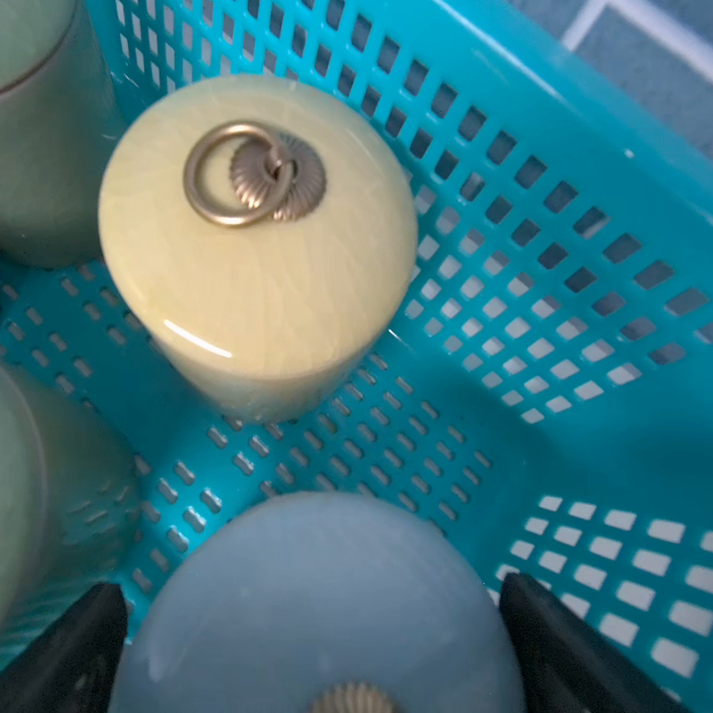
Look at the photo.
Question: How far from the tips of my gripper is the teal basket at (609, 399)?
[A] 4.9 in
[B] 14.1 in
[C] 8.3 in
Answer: [A]

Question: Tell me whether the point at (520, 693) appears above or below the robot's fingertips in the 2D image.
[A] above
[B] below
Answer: [B]

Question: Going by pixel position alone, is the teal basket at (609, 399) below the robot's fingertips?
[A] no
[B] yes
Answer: [A]

